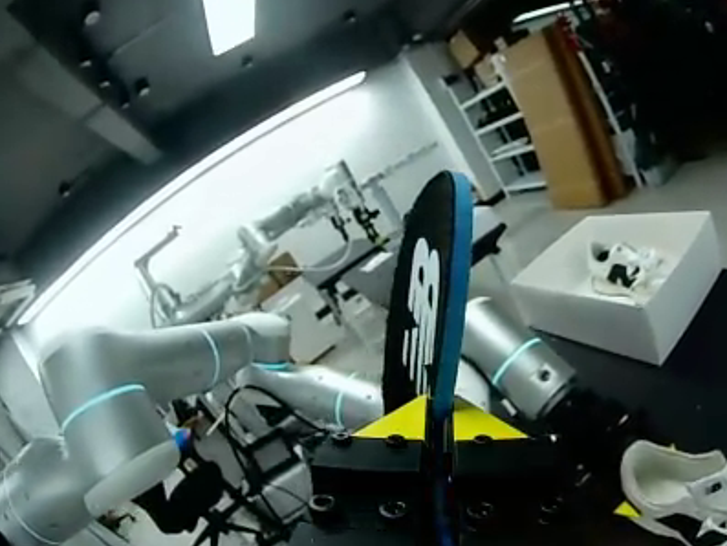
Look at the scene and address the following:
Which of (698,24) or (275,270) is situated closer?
(698,24)

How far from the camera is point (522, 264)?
10.032 feet

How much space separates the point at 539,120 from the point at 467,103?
5.364 feet

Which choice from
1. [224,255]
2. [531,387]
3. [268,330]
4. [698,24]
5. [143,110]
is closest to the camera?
[531,387]

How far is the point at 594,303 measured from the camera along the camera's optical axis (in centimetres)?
58.8

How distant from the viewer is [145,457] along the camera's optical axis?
0.323 m

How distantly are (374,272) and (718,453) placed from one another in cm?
211.1

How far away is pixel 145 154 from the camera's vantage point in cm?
401.0

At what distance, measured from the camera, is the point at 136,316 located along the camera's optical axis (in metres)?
4.322

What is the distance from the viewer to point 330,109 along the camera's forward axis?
465.1 centimetres

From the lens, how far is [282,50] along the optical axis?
4.329 m

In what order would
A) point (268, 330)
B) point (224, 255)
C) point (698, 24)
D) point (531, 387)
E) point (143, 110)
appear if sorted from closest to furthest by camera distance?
point (531, 387)
point (268, 330)
point (698, 24)
point (143, 110)
point (224, 255)

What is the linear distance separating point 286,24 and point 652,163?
414.1 centimetres

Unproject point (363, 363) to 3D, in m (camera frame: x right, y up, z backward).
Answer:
(-0.016, -0.776, -3.291)

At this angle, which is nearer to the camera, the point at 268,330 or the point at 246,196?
the point at 268,330

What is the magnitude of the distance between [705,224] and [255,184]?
4576 millimetres

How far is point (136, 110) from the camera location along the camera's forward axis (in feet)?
11.519

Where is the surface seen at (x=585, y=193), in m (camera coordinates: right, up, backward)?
(2.044, 0.752, -3.144)

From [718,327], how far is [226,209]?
4.702m

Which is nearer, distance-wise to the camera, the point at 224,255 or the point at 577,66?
the point at 577,66

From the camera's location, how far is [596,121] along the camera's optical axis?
9.280ft

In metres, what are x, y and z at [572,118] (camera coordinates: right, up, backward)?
(1.791, 1.385, -2.866)

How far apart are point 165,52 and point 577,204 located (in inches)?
167.77
